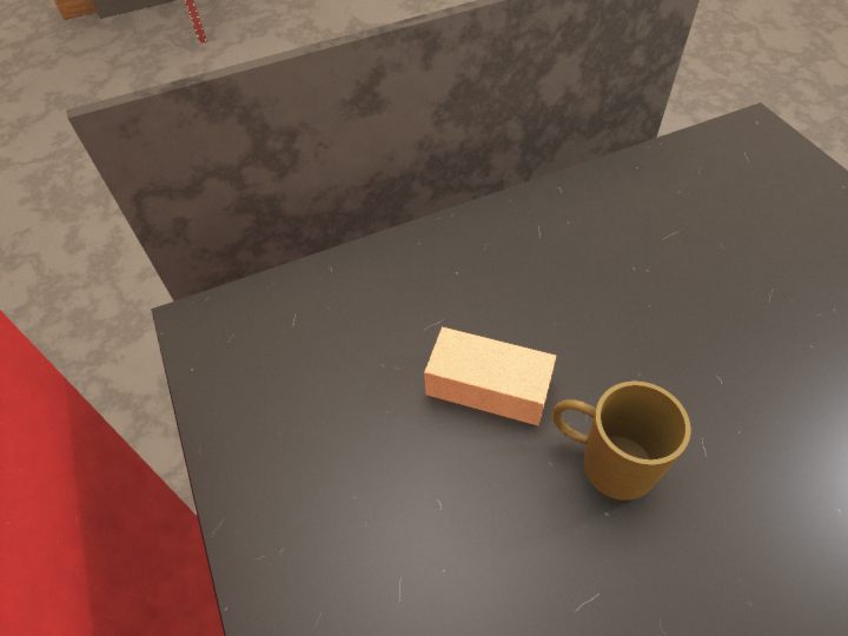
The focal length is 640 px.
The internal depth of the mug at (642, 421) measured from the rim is 0.10 metres.
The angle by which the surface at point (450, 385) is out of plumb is 1°.
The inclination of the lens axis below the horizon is 54°.
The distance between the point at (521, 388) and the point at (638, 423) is 0.13 metres.
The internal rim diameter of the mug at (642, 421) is 0.08 metres.
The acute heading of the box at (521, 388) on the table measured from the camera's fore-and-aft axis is 68°.
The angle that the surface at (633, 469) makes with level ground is 88°.
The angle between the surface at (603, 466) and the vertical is 3°.
